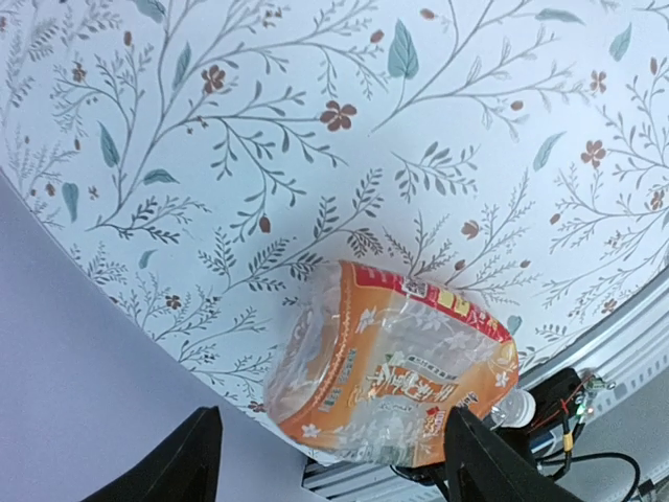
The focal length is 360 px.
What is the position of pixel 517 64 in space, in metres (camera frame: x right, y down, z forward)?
(0.105, -0.102, 0.164)

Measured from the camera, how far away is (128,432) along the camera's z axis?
0.251 meters

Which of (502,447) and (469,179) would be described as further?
(469,179)

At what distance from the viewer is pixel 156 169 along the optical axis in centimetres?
20.9

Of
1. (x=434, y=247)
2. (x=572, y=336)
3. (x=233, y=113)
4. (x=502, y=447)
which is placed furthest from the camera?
(x=572, y=336)

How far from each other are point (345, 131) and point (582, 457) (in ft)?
1.489

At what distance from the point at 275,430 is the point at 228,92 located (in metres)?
0.293

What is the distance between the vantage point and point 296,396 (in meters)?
0.167

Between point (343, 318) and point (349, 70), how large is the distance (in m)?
0.129

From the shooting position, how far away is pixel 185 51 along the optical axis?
0.176 metres

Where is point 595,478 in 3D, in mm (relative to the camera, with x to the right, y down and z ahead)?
(350, 308, 312)

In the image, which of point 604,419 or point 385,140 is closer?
point 385,140

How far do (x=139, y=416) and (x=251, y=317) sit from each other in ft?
0.524

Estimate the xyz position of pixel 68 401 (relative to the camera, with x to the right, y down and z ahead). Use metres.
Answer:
(-0.220, 0.129, 0.223)

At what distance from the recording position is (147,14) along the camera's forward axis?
16.6 centimetres

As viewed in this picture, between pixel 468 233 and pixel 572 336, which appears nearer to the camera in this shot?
pixel 468 233

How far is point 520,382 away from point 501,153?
7.74 inches

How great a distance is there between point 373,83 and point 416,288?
111mm

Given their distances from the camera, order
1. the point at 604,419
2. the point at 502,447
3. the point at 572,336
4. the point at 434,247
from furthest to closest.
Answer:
the point at 604,419 → the point at 572,336 → the point at 434,247 → the point at 502,447

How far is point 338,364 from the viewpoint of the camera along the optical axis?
0.162 m

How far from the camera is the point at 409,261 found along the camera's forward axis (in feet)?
0.727

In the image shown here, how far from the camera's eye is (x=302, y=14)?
164 mm

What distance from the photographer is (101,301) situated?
304 mm
